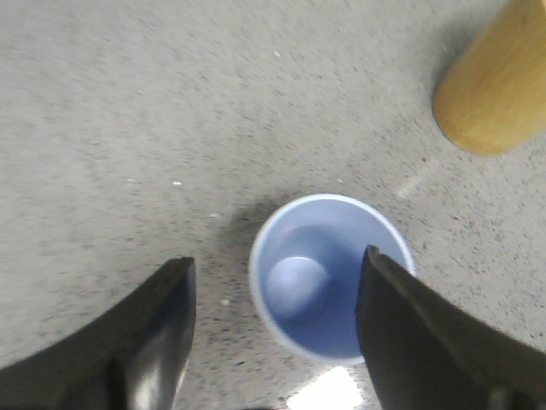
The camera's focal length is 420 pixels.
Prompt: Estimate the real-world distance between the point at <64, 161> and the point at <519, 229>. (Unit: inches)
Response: Roughly 13.6 inches.

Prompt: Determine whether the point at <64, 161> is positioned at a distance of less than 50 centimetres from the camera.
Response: Yes.

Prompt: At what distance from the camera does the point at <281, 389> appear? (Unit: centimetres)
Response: Roughly 27.4 centimetres.

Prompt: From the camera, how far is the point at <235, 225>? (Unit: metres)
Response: Roughly 0.303 metres.

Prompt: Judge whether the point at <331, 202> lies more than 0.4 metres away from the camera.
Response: No.

